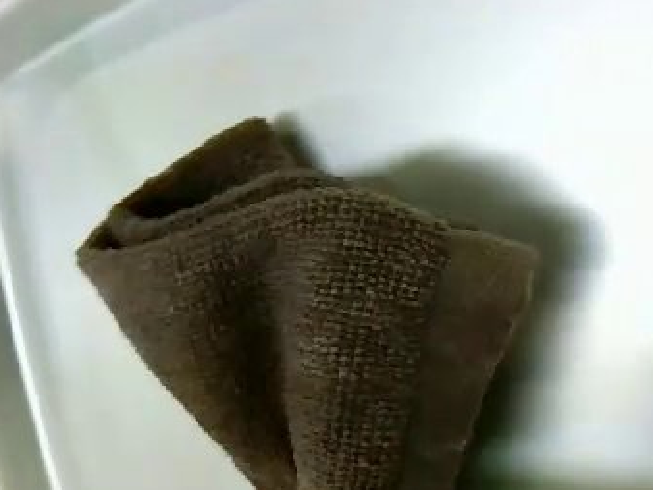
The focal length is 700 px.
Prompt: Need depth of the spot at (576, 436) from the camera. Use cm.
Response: 14.7 centimeters from the camera.

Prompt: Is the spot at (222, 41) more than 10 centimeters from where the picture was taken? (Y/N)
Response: Y

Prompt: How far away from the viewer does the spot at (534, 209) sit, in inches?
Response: Around 5.8 inches.

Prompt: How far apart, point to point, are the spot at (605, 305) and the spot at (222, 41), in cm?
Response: Looks like 12.2 centimeters.

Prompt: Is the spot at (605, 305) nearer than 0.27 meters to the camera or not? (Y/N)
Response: Y

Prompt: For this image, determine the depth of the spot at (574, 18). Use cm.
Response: 13.4 centimeters from the camera.

